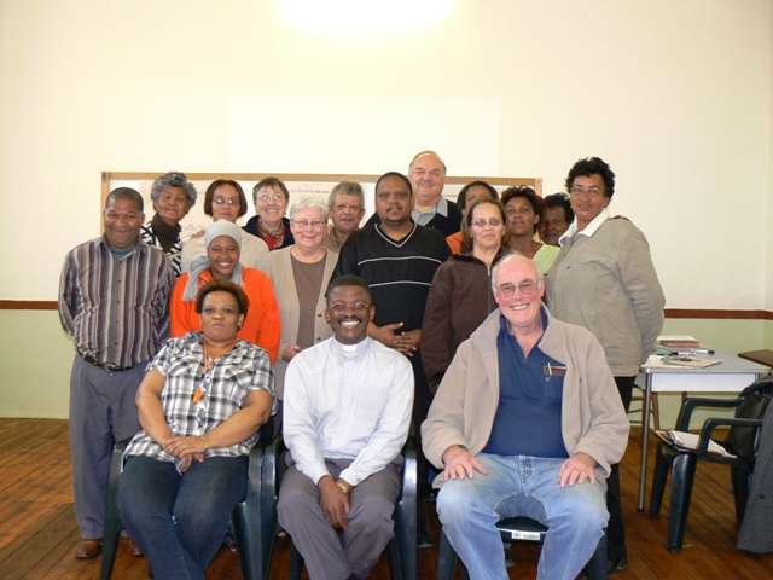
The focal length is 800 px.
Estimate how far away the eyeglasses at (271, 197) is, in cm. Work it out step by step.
Edge pixels: (257, 198), (285, 198)
Physical size ≈ 14.3 cm
Apparent size = 285 - 257 = 28 px
Depth = focal length × physical size / apparent size = 800 × 14.3 / 28 = 408.6 cm
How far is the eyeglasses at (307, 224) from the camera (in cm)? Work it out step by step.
Edge pixels: (291, 224), (327, 224)
Physical size ≈ 17.1 cm
Apparent size = 327 - 291 = 36 px
Depth = focal length × physical size / apparent size = 800 × 17.1 / 36 = 380.0 cm
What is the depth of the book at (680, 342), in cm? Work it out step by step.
Edge pixels: (656, 341), (698, 341)
Physical size ≈ 27.3 cm
Apparent size = 698 - 656 = 42 px
Depth = focal length × physical size / apparent size = 800 × 27.3 / 42 = 520.0 cm
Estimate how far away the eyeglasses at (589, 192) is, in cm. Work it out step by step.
Edge pixels: (568, 192), (605, 193)
Physical size ≈ 16.2 cm
Apparent size = √((605 - 568)² + (193 - 192)²) = 37 px
Depth = focal length × physical size / apparent size = 800 × 16.2 / 37 = 350.3 cm
